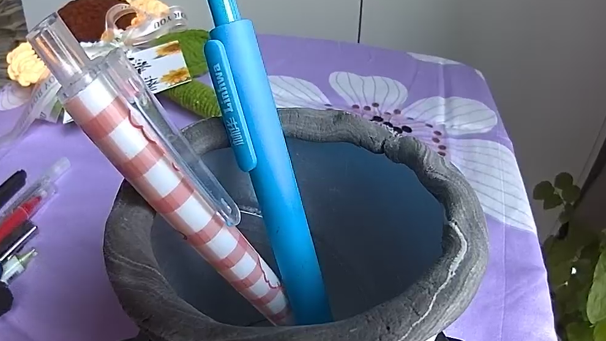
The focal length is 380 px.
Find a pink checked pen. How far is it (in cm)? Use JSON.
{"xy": [106, 95], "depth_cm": 5.2}
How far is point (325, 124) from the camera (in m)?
0.09
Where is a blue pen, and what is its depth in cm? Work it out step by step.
Location: (246, 101)
Endpoints: (238, 162), (287, 148)
Apparent span = √((287 - 238)² + (162 - 148)²) = 51 px
Physical span ≈ 1.1 cm
Depth = focal length · physical span / apparent span = 380 · 1.1 / 51 = 8.2 cm
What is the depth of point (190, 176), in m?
0.07
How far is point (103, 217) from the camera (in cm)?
20.3
